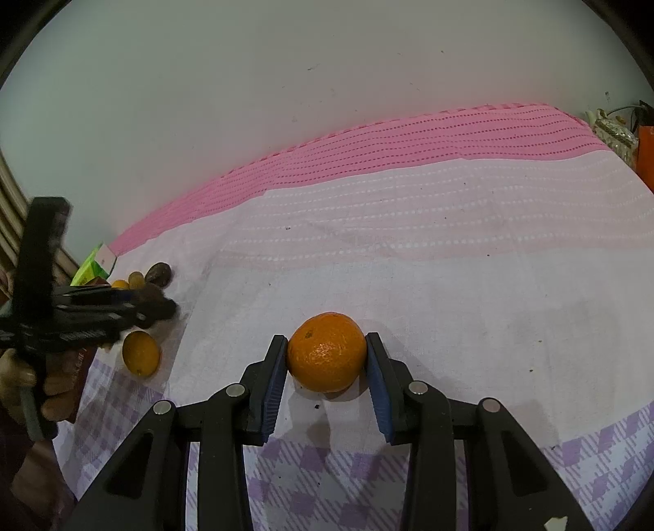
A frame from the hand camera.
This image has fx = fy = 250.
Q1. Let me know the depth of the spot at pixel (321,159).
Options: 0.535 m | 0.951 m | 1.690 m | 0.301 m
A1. 0.301 m

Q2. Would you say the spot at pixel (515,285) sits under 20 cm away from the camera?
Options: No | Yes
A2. Yes

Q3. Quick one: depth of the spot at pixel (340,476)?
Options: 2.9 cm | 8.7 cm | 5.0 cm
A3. 8.7 cm

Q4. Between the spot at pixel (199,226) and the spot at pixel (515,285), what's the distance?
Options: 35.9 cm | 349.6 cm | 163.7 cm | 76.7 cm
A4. 35.9 cm

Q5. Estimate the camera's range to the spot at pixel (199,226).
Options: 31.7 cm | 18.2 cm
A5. 31.7 cm

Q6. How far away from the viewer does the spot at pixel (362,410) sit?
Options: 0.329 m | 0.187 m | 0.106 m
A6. 0.106 m

